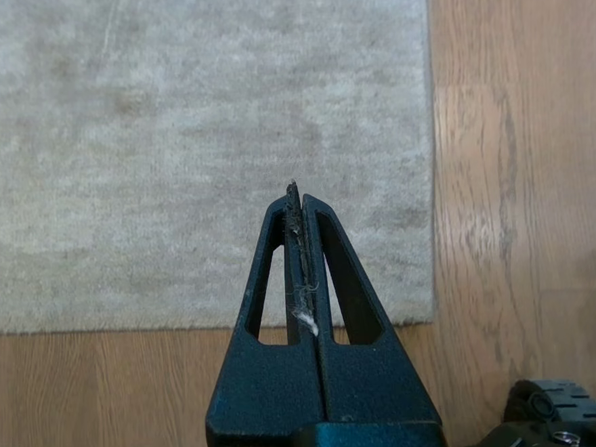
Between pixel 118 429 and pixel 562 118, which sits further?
pixel 562 118

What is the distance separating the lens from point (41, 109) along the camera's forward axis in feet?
2.068

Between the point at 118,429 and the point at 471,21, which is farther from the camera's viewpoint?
the point at 471,21

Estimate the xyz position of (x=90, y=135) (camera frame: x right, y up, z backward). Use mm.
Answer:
(-309, 131, -630)

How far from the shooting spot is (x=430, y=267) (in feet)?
2.073

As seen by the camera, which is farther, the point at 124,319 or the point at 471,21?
the point at 471,21

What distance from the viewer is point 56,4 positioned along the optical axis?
640mm

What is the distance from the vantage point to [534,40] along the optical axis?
2.196 ft

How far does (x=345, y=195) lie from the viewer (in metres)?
0.634

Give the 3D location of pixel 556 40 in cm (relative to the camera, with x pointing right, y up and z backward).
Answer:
(37.2, 26.5, -67.0)

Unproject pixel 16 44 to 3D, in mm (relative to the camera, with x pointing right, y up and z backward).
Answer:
(-428, 273, -635)

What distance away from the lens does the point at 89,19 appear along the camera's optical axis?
64.1 cm

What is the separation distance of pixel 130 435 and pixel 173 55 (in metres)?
0.561

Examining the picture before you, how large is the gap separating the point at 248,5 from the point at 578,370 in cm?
70.5

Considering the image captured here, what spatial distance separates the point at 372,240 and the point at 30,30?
0.600m

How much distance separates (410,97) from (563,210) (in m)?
0.271

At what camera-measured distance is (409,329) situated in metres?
0.636

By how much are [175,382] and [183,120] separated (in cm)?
38.3

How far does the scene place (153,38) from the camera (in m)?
0.641

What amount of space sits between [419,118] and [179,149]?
0.348 metres

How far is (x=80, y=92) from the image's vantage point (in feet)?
2.077
